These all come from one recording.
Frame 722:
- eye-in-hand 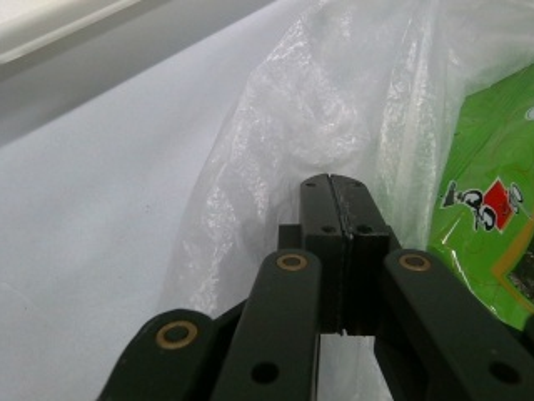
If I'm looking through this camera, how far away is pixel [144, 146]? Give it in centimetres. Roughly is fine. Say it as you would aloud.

Eleven centimetres.

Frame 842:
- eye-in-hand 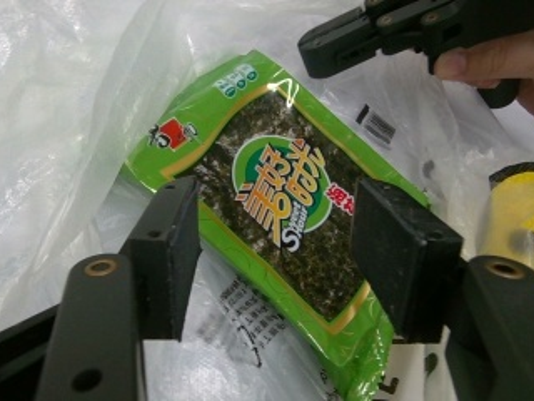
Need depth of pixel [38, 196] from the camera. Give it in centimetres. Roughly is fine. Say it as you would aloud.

Fourteen centimetres.

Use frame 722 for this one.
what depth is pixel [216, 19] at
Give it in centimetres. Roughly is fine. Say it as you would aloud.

Thirteen centimetres.

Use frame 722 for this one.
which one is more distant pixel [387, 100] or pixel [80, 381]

Pixel [387, 100].

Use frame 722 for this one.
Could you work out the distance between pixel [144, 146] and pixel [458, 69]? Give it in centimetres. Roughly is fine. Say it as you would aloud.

Twelve centimetres.

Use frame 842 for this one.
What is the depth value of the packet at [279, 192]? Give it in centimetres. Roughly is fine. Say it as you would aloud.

Seventeen centimetres.

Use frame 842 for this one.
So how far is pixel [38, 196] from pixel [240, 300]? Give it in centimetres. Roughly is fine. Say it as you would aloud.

Ten centimetres.

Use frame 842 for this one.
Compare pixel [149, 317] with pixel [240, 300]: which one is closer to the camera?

Pixel [149, 317].

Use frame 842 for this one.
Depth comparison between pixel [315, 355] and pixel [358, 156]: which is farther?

Pixel [358, 156].

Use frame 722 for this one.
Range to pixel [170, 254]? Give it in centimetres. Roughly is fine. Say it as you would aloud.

Ten centimetres.

